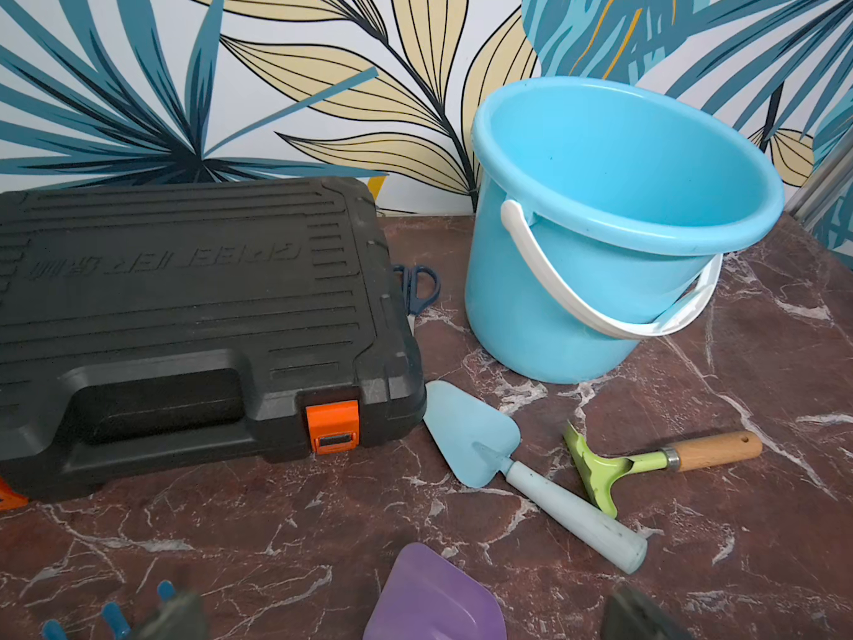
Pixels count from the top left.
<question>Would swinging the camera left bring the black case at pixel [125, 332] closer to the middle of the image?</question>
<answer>yes</answer>
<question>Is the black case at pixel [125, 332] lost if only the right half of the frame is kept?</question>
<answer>yes</answer>
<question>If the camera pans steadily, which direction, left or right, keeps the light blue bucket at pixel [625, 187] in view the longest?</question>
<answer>right</answer>
